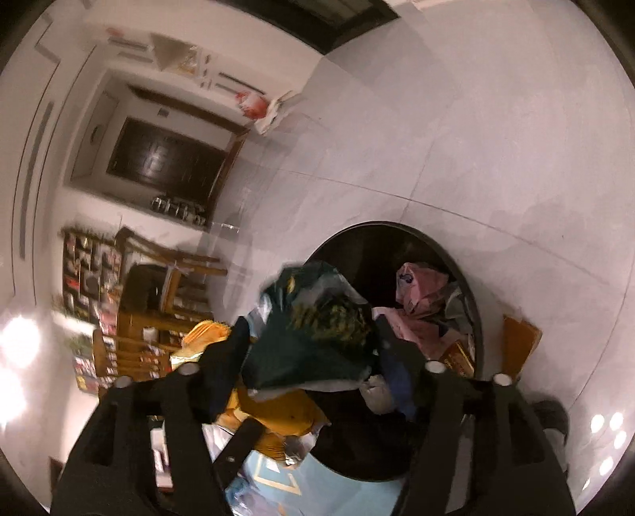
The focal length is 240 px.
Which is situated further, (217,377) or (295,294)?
(295,294)

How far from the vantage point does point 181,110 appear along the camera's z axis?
3085 mm

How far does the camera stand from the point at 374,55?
93.7 centimetres

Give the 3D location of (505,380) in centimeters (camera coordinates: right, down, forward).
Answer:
(7.1, 4.5, 6.2)

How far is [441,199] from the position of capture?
52.3 centimetres

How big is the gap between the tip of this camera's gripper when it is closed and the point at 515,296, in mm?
424

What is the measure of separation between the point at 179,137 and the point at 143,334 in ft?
11.38

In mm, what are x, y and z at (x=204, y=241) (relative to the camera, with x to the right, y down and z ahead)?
(-1368, -210, 2795)

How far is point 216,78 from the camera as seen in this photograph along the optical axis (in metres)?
1.72

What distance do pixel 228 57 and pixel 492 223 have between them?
1.99 metres

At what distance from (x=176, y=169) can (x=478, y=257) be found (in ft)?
14.47

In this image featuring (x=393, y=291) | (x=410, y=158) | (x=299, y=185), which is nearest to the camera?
(x=393, y=291)

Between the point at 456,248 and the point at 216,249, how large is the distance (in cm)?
220.4

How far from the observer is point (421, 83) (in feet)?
2.11

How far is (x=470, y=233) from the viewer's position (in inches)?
17.57

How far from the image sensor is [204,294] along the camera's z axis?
2.14 metres

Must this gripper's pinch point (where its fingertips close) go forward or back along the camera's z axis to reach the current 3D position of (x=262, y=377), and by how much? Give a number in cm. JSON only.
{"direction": "back", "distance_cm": 3.4}

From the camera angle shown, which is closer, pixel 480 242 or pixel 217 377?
pixel 217 377

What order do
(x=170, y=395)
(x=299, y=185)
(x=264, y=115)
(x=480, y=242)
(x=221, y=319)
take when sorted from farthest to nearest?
(x=264, y=115), (x=221, y=319), (x=299, y=185), (x=480, y=242), (x=170, y=395)

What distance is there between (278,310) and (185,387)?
0.06 metres

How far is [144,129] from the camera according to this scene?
116.49 inches

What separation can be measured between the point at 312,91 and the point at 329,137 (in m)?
0.73

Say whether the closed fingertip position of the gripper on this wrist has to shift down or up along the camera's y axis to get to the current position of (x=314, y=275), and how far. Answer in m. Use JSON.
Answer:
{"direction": "up", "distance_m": 0.028}

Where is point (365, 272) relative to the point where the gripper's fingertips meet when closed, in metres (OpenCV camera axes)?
(0.056, -0.021, 0.147)

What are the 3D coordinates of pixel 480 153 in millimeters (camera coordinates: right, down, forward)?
(395, -251, 449)

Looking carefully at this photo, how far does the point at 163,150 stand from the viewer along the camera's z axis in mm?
3291
